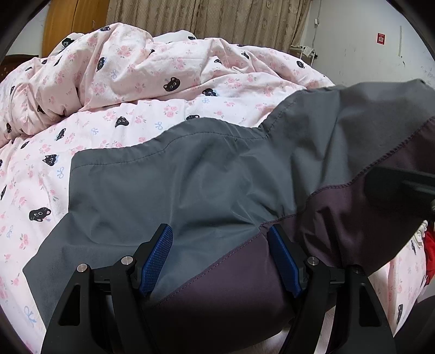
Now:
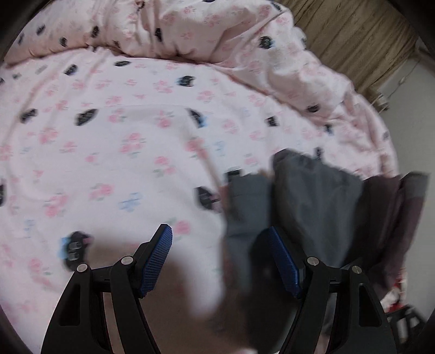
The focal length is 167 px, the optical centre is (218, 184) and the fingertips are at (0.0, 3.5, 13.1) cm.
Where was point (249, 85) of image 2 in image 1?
[104, 106]
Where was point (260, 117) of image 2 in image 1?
[111, 126]
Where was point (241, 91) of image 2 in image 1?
[96, 116]
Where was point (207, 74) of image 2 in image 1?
[73, 119]
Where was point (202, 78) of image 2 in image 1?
[70, 124]
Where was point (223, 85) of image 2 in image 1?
[81, 120]
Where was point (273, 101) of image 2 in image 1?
[126, 105]
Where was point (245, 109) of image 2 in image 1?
[94, 129]
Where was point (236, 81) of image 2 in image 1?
[95, 110]
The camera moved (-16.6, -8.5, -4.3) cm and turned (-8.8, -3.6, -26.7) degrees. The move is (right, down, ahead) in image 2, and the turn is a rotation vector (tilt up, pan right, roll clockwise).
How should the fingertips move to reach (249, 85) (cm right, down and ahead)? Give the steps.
In image 1: (104, 106)
Lens distortion: too large to triangulate
Estimated depth ≈ 26.8 cm
Right of the camera ≈ 5.9 cm
Down from the camera ≈ -18.4 cm
Offset = (right, down, depth) − fingertips = (5.9, -18.4, 26.8) − (0.0, 3.5, 13.1) = (5.9, -21.9, 13.7) cm
Between the fingers? no
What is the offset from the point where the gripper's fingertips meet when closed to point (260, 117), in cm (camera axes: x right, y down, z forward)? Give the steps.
In image 1: (111, 126)
Lens distortion: too large to triangulate
Estimated depth ≈ 25.0 cm
Right of the camera ≈ 6.8 cm
Down from the camera ≈ -10.8 cm
Offset = (right, down, depth) − fingertips = (6.8, -10.8, 25.0) − (0.0, 3.5, 13.1) = (6.8, -14.3, 11.9) cm
Between the fingers? no
